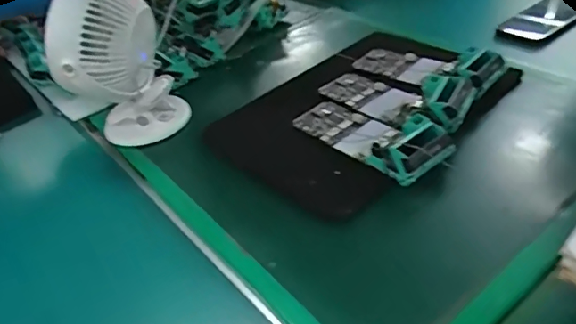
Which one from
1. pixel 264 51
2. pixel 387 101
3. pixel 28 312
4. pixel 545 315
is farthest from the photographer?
pixel 28 312

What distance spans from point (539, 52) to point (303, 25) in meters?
0.344

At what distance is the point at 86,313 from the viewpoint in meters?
0.939

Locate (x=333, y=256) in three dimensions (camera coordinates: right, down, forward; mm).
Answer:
(42, 88, 459)

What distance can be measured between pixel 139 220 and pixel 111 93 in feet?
0.843

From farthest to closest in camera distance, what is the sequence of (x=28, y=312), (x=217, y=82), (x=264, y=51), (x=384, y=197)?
(x=28, y=312)
(x=264, y=51)
(x=217, y=82)
(x=384, y=197)

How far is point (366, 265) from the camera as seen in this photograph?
45.5cm

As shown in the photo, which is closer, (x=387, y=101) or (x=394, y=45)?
(x=387, y=101)

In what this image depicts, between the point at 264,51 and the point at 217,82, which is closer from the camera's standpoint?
the point at 217,82

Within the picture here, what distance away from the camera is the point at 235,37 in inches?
29.02

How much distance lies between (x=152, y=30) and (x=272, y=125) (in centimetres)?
16.9

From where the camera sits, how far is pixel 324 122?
576mm

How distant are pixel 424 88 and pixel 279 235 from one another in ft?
0.766

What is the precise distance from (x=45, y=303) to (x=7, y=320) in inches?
2.98

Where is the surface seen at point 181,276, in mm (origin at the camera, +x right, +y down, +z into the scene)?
(-196, 211, 913)

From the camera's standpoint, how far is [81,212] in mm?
758

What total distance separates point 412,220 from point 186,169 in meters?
0.291

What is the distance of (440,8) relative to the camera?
1019 mm

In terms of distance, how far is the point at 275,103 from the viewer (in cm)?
60.8

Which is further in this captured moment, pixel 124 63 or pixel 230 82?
pixel 230 82

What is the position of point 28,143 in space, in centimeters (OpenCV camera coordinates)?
(-35.0, -2.5, 66.8)

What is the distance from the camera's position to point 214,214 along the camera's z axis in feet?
1.882

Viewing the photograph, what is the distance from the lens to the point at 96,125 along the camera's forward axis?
2.274 ft
